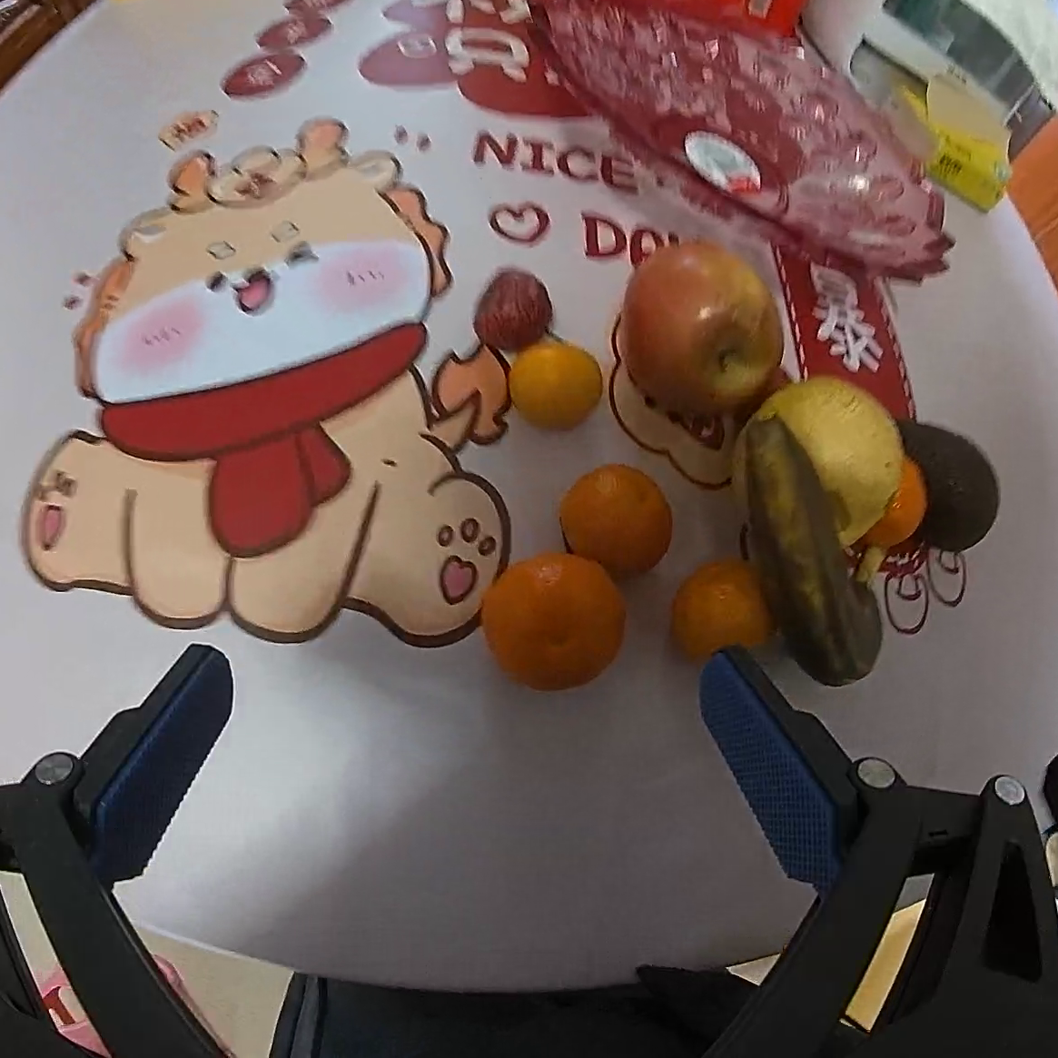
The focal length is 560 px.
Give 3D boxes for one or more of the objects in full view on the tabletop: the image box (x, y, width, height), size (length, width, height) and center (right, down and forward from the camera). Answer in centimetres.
red apple: [619, 242, 165, 174]; [6.2, 4.7, 6.7]; [6.0, -6.8, 20.3] cm
dark red fruit: [474, 268, 79, 83]; [2.8, 2.8, 2.8]; [-0.6, -8.3, 21.3] cm

